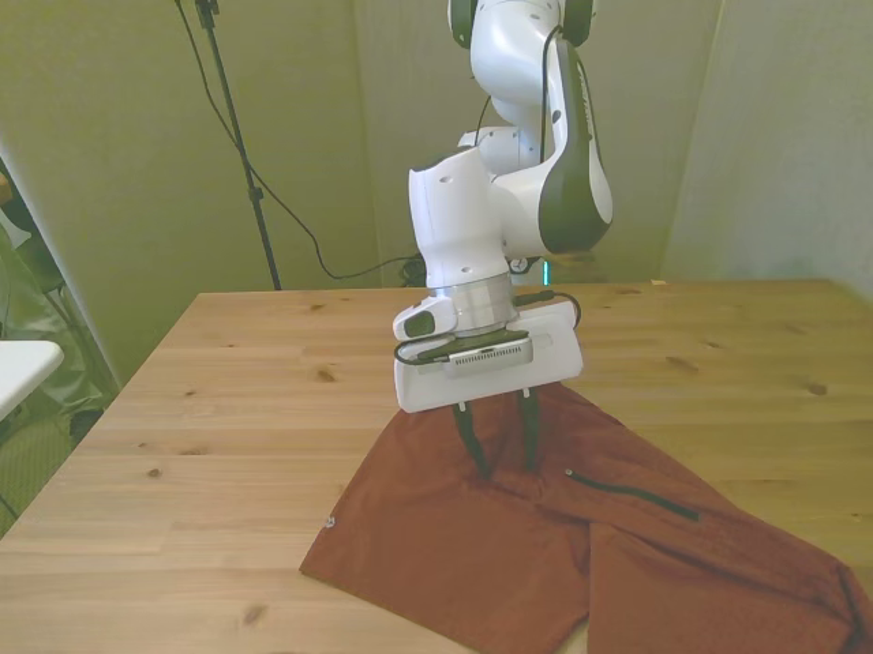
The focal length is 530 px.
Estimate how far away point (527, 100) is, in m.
0.65
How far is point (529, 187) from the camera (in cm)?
54.2
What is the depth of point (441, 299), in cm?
52.9
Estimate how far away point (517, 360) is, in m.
0.56
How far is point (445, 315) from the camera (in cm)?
52.6
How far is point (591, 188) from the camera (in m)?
0.52
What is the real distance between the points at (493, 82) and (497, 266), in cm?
26.7
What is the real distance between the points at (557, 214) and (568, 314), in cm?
10.6
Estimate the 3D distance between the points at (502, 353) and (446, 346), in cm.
6.0
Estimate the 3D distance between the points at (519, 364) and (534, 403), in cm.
5.0
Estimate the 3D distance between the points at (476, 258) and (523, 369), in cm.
13.1
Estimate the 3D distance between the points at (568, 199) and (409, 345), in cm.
21.3
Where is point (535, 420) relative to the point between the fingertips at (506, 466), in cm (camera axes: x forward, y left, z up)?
-2.2, -2.8, 5.6
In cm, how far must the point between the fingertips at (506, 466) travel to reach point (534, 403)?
8.3
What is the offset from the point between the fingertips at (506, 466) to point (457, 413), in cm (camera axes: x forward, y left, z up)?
-2.4, 5.6, 6.4
